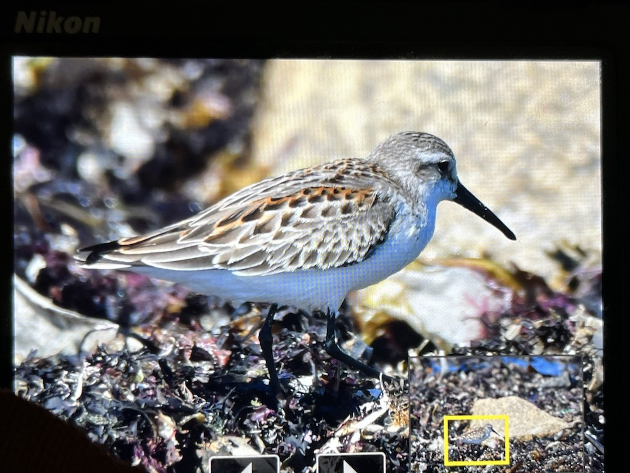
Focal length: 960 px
Question: Give me the range from the camera to the displayed bird photograph near (306, 259). [centimeters] Return JSON.
Answer: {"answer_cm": 10.7}

